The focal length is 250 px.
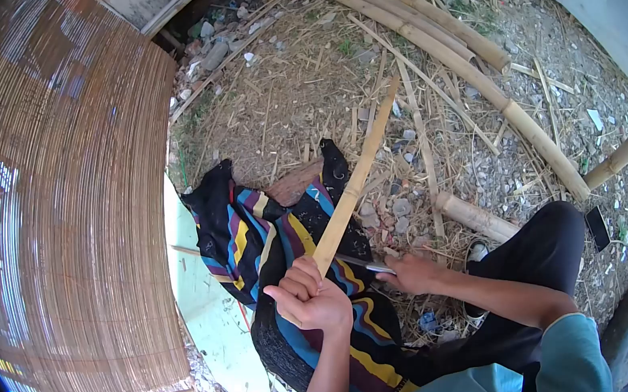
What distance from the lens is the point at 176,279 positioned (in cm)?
113.4

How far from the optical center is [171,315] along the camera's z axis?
40.96 inches

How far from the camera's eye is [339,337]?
0.277 meters

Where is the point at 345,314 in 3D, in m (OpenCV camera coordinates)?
(0.038, 0.147, 0.278)

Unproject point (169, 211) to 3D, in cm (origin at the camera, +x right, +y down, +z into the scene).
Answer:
(-80.4, 10.3, 120.6)

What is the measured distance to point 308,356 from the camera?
336mm

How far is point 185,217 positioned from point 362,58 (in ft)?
3.891

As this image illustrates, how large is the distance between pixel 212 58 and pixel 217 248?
3.922ft

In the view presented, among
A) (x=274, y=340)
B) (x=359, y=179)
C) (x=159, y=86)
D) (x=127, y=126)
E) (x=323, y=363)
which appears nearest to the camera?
(x=323, y=363)

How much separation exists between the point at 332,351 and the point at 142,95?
1507 millimetres

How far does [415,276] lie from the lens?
15.94 inches

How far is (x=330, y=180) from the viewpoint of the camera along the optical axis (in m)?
0.831

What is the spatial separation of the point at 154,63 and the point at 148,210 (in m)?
0.942

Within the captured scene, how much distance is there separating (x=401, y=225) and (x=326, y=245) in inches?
20.70

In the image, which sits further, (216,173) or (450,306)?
(216,173)

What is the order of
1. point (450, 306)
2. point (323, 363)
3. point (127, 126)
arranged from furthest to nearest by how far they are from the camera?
point (127, 126)
point (450, 306)
point (323, 363)

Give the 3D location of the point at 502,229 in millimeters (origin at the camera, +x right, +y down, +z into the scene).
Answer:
(570, 117, 587)

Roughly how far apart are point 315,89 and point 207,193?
68.1 cm

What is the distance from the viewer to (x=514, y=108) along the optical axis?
23.95 inches

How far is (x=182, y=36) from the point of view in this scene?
177.3 cm

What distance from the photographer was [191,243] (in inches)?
44.17

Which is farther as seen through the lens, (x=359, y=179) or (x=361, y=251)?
(x=361, y=251)

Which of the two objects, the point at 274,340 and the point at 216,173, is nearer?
the point at 274,340
